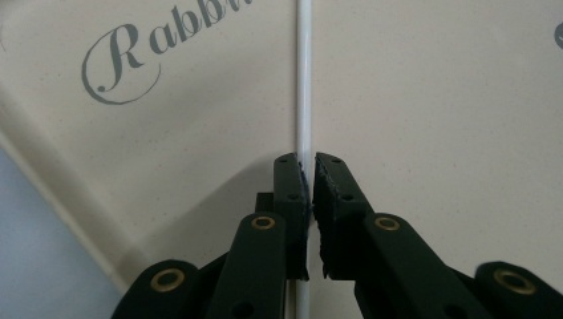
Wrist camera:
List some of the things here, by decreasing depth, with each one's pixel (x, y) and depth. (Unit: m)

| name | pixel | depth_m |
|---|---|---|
| white plastic rod | [307, 142] | 0.126 |
| beige tray | [150, 129] | 0.114 |

